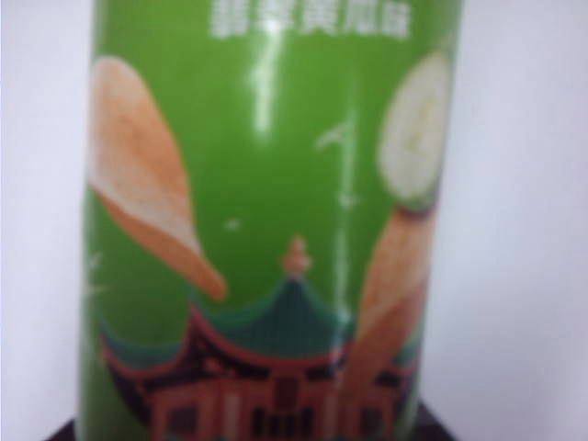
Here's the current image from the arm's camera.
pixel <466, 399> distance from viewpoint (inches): 4
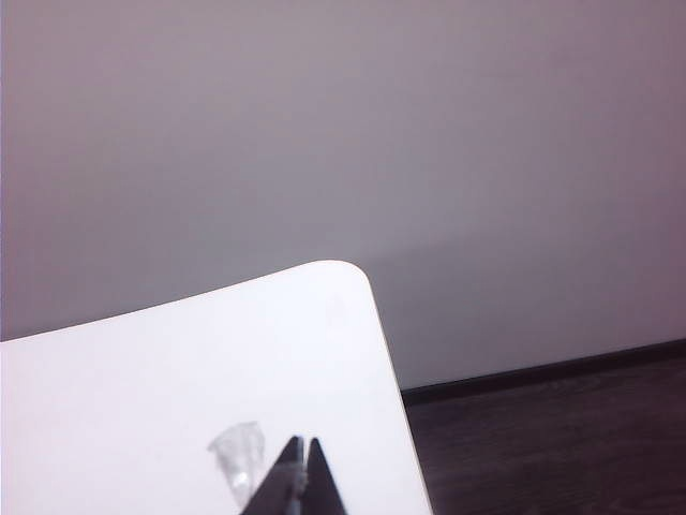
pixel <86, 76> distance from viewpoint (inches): 26
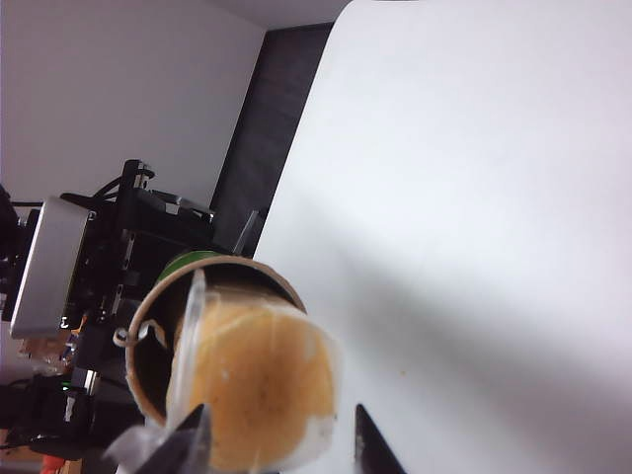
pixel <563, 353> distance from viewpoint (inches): 8
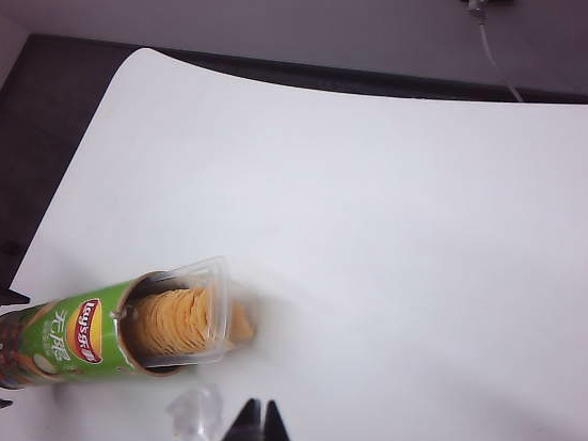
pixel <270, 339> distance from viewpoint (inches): 12
